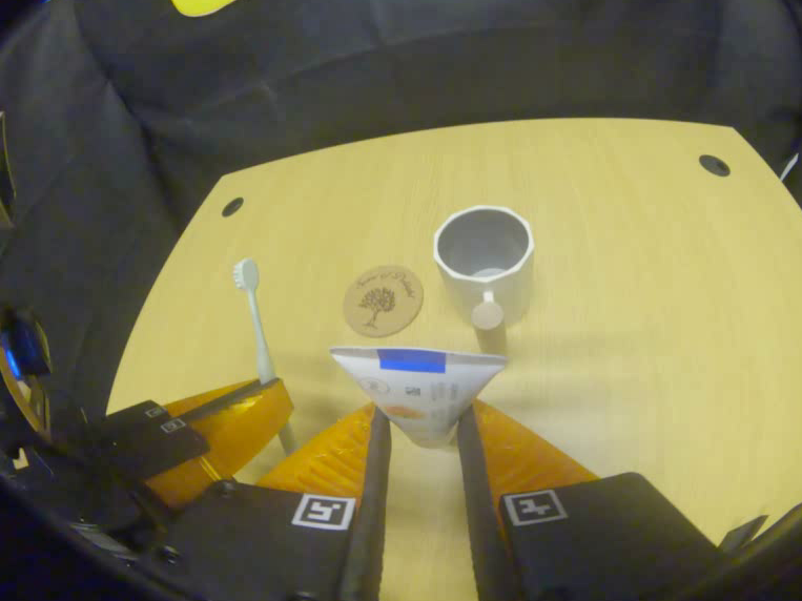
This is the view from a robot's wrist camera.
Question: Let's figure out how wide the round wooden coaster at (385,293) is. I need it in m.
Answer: 0.096 m

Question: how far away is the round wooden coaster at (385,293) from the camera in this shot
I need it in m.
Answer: 0.387 m

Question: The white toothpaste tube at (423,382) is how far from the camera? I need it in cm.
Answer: 11.3 cm

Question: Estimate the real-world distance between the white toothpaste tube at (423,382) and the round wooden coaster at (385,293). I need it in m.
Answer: 0.278 m

